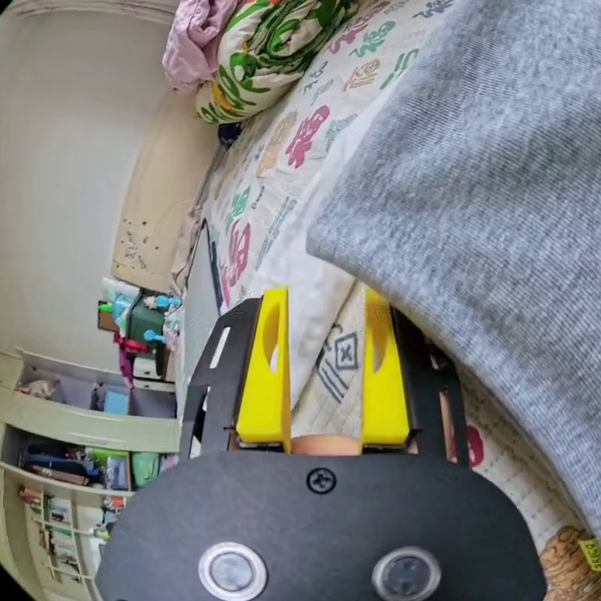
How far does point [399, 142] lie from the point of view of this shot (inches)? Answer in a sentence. Relative to the camera, point [399, 142] sits at a depth of 5.0 in.
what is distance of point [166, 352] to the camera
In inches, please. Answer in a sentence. Point [166, 352] appears at a camera distance of 96.2 in.
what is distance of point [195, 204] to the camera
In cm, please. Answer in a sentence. Seen from the camera, point [195, 204] lies at a depth of 223.5 cm.
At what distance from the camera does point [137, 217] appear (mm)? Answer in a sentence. Looking through the camera, point [137, 217] is about 2177 mm away.
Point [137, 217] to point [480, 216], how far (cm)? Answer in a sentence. Point [480, 216] lies at a distance from point [137, 217] of about 288.9 cm.
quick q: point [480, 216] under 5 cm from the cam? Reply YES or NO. NO.
